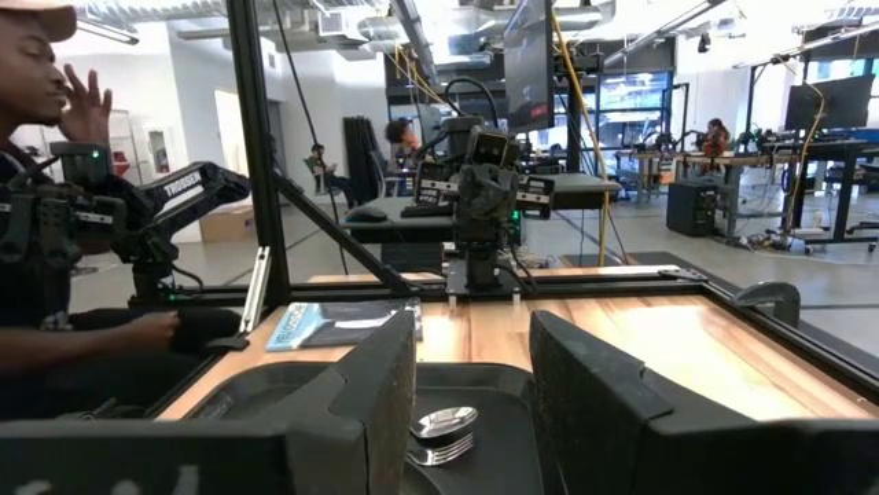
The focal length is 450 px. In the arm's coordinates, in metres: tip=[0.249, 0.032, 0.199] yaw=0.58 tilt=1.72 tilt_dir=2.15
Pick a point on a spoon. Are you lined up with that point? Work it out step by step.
Spoon: at (444, 421)
Where the gripper would land, going straight down: below the image
Offset right in the image ≈ -0.010 m
Offset up in the image ≈ 0.272 m
Image right, in the arm's axes = (cos(yaw), sin(yaw)) = (cos(0.58), sin(0.58)) = (0.836, 0.548)
Image up, in the arm's axes = (-sin(yaw), cos(yaw)) = (-0.548, 0.836)
Move = offset right * image right + offset up * image up = -0.010 * (0.836, 0.548) + 0.272 * (-0.548, 0.836) = (-0.157, 0.222) m
Target = tip + move = (0.249, 0.032) + (-0.157, 0.222) = (0.092, 0.254) m
Length of the move = sqrt((-0.157)^2 + 0.222^2) = 0.272 m
Lined up (within 0.02 m)? 0.272 >= 0.02, so no
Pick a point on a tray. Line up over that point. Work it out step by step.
Tray: at (508, 466)
Where the gripper would land, going straight down: below the image
Offset right in the image ≈ 0.043 m
Offset up in the image ≈ 0.225 m
Image right, in the arm's axes = (cos(yaw), sin(yaw)) = (cos(0.58), sin(0.58)) = (0.836, 0.548)
Image up, in the arm's axes = (-sin(yaw), cos(yaw)) = (-0.548, 0.836)
Move = offset right * image right + offset up * image up = 0.043 * (0.836, 0.548) + 0.225 * (-0.548, 0.836) = (-0.087, 0.212) m
Target = tip + move = (0.249, 0.032) + (-0.087, 0.212) = (0.162, 0.244) m
Length of the move = sqrt((-0.087)^2 + 0.212^2) = 0.229 m
Lined up before the move (within 0.02 m)? 0.229 >= 0.02, so no
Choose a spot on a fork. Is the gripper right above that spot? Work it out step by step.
Fork: at (441, 455)
Where the gripper would land, going straight down: below the image
Offset right in the image ≈ -0.013 m
Offset up in the image ≈ 0.241 m
Image right, in the arm's axes = (cos(yaw), sin(yaw)) = (cos(0.58), sin(0.58)) = (0.836, 0.548)
Image up, in the arm's axes = (-sin(yaw), cos(yaw)) = (-0.548, 0.836)
Move = offset right * image right + offset up * image up = -0.013 * (0.836, 0.548) + 0.241 * (-0.548, 0.836) = (-0.143, 0.194) m
Target = tip + move = (0.249, 0.032) + (-0.143, 0.194) = (0.106, 0.226) m
Length of the move = sqrt((-0.143)^2 + 0.194^2) = 0.241 m
Lined up (within 0.02 m)? 0.241 >= 0.02, so no
